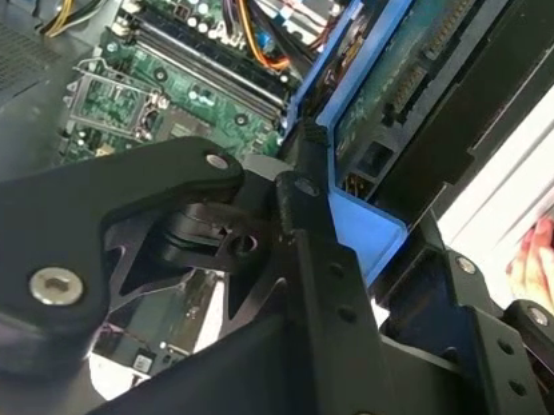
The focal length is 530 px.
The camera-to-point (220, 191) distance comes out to 4.3 inches.
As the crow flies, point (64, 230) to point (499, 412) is 2.7 inches.
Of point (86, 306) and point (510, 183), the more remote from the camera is point (510, 183).
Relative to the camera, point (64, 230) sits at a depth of 3.0 inches.
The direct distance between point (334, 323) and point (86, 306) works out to 1.3 inches.
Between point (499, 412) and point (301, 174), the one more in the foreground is point (499, 412).
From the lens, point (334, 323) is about 3.0 inches away.
